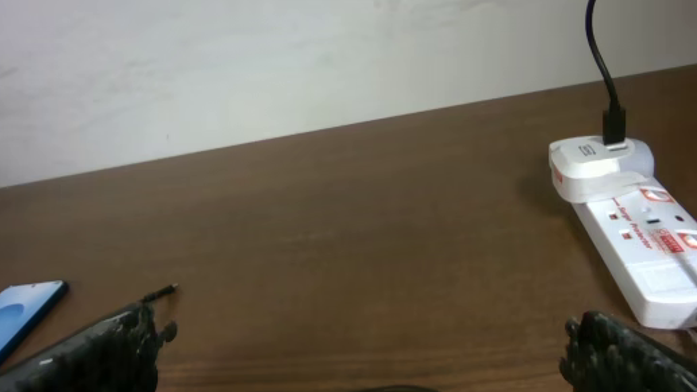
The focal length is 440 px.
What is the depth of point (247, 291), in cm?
37.0
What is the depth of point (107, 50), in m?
0.599
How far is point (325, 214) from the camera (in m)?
0.449
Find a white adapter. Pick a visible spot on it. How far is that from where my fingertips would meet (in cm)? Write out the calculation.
Where the fingertips would meet: pixel (368, 328), depth: about 9.5 cm
White adapter: pixel (599, 171), depth: about 33.0 cm
Forward = object depth - fingertip depth = 33.0 - 9.5 = 23.5 cm
Right of the fingertips: about 17.4 cm
Down from the fingertips: about -3.2 cm
Distance = sqrt(forward^2 + right^2 + down^2) = sqrt(23.5^2 + 17.4^2 + (-3.2)^2) = 29.4 cm
